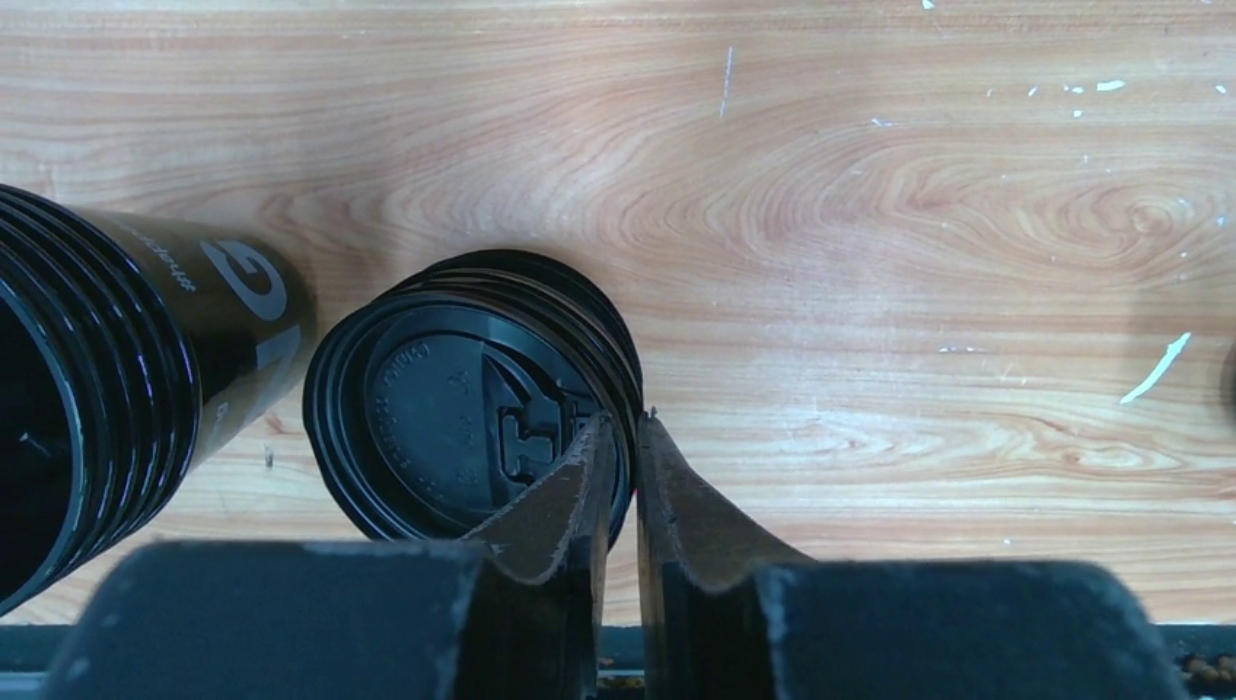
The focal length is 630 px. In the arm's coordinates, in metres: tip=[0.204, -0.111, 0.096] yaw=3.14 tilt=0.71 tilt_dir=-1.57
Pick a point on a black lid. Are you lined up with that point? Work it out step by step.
Black lid: pixel (465, 372)
Going straight down, the gripper lands at: (624, 395)
Gap right in the picture ≈ -0.040 m
Gap up in the picture ≈ 0.011 m
Picture right, in the arm's axes = (cos(yaw), sin(yaw)) = (cos(3.14), sin(3.14)) = (-1.000, 0.002)
Picture up, in the arm's axes = (-sin(yaw), cos(yaw)) = (-0.002, -1.000)
Move = gap right * picture right + gap up * picture up = -0.040 * (-1.000, 0.002) + 0.011 * (-0.002, -1.000) = (0.040, -0.011) m
Goal = tip + move = (0.204, -0.111) + (0.040, -0.011) = (0.244, -0.122) m
Distance to move = sqrt(0.040^2 + (-0.011)^2) = 0.041 m
Lined up (within 0.02 m)? 0.041 >= 0.02, so no
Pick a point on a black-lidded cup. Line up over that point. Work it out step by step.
Black-lidded cup: pixel (161, 317)
Going straight down, the gripper lands at: (624, 395)
Gap right in the picture ≈ -0.101 m
Gap up in the picture ≈ 0.026 m
Picture right, in the arm's axes = (cos(yaw), sin(yaw)) = (cos(3.14), sin(3.14)) = (-1.000, 0.002)
Picture up, in the arm's axes = (-sin(yaw), cos(yaw)) = (-0.002, -1.000)
Move = gap right * picture right + gap up * picture up = -0.101 * (-1.000, 0.002) + 0.026 * (-0.002, -1.000) = (0.101, -0.026) m
Goal = tip + move = (0.204, -0.111) + (0.101, -0.026) = (0.305, -0.137) m
Distance to move = sqrt(0.101^2 + (-0.026)^2) = 0.104 m
Lined up before the move (within 0.02 m)? 0.104 >= 0.02, so no
